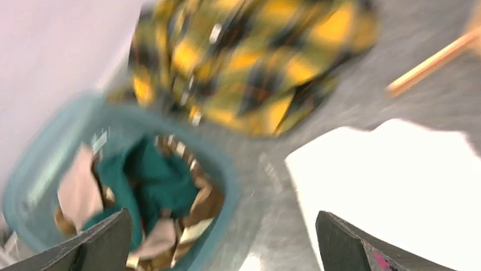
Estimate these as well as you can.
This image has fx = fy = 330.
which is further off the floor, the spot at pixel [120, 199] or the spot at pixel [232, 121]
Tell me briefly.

The spot at pixel [120, 199] is higher.

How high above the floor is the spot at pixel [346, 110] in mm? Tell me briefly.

Its height is 0 mm.

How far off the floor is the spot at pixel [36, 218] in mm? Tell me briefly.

Its height is 0 mm.

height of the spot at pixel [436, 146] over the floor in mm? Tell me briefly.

It's 53 mm up.

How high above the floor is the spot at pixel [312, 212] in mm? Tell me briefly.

It's 47 mm up.

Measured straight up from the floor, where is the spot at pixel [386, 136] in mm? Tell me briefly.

Its height is 38 mm.

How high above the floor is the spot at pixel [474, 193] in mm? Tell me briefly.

It's 51 mm up.

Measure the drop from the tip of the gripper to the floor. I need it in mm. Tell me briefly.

I'd estimate 315 mm.

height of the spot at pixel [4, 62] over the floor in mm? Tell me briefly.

Its height is 137 mm.

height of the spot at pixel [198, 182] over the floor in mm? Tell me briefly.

It's 78 mm up.

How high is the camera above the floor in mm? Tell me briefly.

It's 455 mm up.

